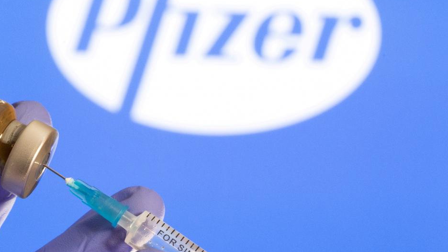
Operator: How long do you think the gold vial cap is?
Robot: ~2.0 centimetres
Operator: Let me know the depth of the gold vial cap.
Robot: ~23.3 centimetres
